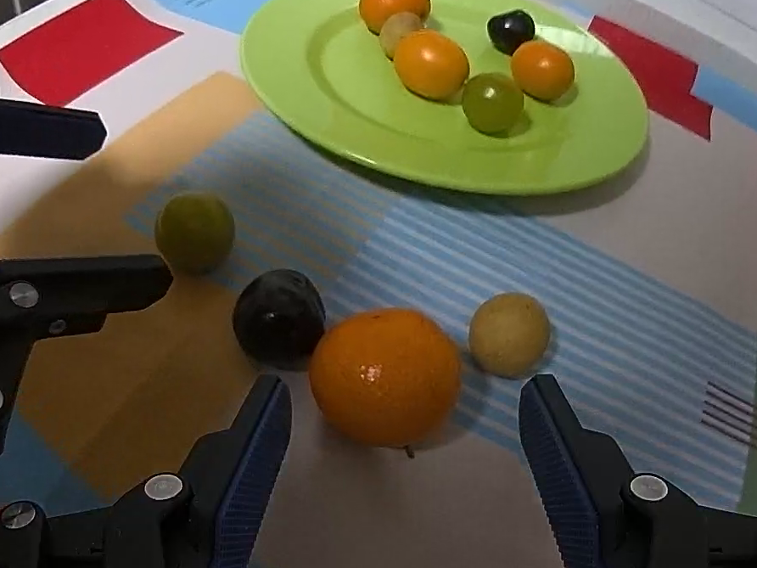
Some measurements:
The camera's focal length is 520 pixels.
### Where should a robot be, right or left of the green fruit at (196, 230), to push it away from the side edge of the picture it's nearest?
Left

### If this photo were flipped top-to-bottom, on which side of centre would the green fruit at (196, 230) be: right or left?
Left

